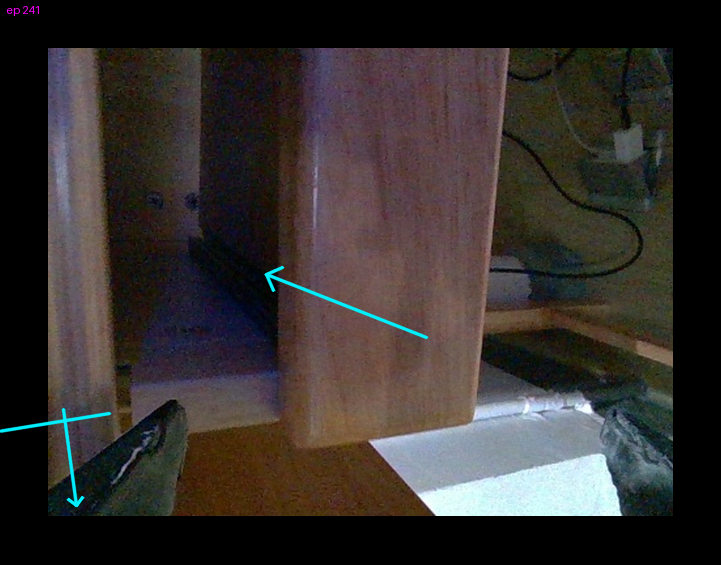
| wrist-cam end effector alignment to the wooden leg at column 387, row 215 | 0 centimetres to the left and 3 centimetres up. |
